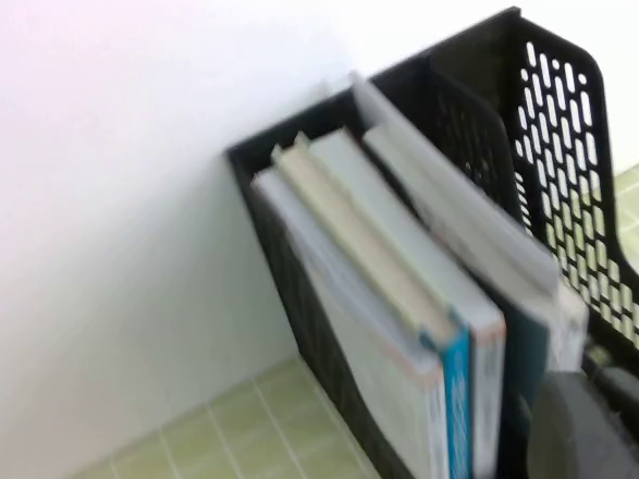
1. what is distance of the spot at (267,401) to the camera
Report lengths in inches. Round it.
26 inches
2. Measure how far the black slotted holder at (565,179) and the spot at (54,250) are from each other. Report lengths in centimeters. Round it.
40 centimeters
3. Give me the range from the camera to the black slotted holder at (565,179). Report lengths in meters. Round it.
0.55 meters
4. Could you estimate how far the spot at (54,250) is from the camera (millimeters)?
471 millimeters
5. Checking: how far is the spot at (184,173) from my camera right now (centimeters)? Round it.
48 centimeters
